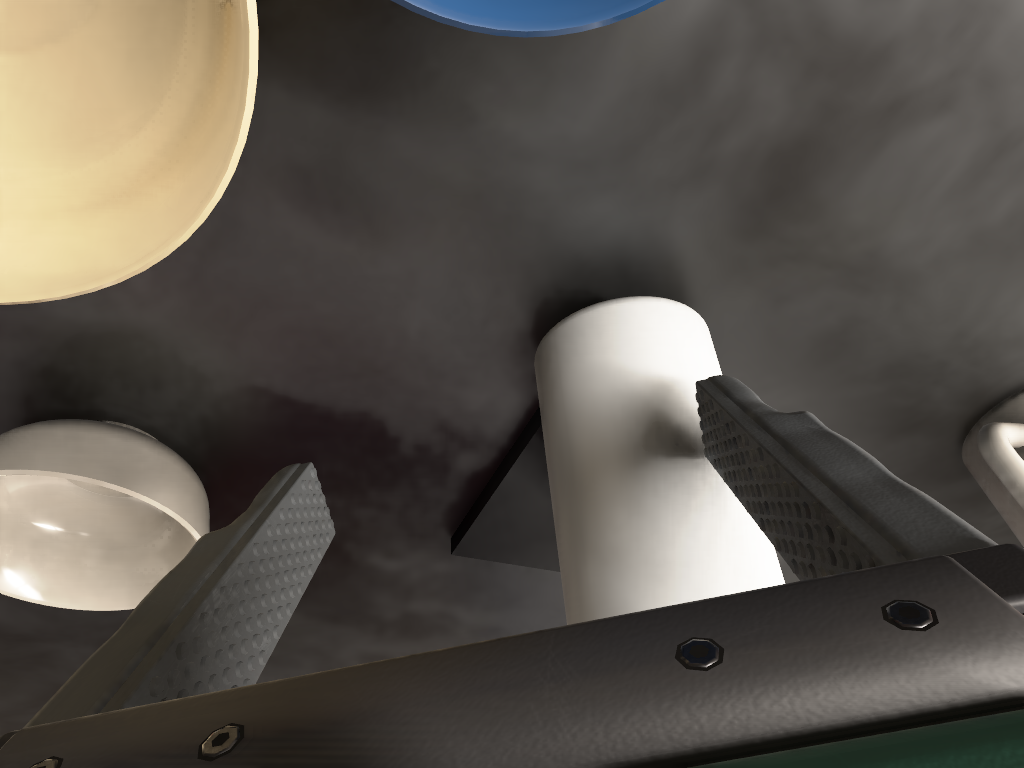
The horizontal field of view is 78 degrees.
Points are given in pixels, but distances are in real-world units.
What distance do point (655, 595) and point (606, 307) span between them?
9.4 cm

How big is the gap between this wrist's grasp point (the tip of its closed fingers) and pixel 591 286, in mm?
80

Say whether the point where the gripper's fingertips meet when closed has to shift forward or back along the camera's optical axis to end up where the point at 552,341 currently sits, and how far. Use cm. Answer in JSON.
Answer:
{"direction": "forward", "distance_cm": 3.8}

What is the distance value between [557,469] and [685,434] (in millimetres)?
42

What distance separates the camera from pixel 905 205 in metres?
0.22

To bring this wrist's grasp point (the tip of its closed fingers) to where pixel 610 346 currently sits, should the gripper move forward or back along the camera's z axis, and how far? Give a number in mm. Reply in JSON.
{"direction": "forward", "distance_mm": 21}

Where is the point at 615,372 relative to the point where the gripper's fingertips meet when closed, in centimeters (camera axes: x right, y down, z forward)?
(3.3, -2.5, 1.6)

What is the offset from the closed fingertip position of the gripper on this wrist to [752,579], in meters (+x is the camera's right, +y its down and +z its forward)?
(0.065, 0.030, -0.015)

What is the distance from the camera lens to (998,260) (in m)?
0.24

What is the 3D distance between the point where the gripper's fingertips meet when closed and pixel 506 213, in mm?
81

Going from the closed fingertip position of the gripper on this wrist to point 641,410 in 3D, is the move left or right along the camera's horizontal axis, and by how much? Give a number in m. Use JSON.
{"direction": "right", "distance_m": 0.040}

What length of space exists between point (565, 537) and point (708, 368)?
72 millimetres

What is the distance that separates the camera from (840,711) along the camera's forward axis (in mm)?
54

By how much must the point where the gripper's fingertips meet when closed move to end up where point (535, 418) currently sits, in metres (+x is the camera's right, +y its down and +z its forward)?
(0.011, -0.007, 0.090)

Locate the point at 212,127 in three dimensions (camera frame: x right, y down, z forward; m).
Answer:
(-0.068, -0.058, 0.144)

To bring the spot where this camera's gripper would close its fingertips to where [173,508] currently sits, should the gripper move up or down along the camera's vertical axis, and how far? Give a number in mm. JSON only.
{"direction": "down", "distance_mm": 23}

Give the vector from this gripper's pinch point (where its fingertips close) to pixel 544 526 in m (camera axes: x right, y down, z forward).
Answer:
(0.017, 0.050, 0.137)

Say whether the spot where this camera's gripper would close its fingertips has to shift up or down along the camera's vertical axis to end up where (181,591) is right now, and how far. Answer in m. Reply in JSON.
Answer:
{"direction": "down", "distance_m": 0.018}

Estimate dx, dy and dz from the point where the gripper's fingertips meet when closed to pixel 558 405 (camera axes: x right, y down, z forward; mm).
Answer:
(16, -15, 27)

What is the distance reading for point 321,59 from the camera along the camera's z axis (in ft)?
0.56
